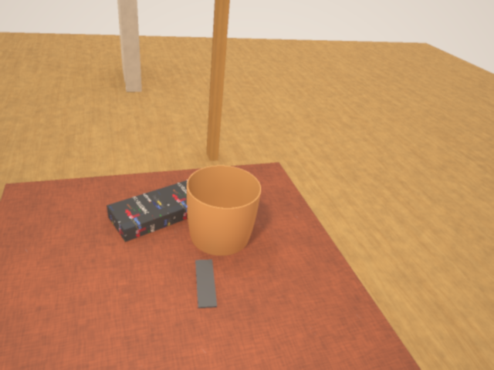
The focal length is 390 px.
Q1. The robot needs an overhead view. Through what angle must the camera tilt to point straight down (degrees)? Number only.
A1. 55

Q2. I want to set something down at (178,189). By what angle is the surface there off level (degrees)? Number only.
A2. 0

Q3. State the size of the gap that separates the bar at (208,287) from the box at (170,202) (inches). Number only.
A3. 4.2

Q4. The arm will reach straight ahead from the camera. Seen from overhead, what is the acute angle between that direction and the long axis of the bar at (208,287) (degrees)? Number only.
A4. 13

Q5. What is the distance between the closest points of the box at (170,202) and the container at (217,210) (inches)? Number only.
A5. 0.4

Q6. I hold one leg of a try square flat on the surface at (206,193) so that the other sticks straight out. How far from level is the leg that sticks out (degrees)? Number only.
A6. 4

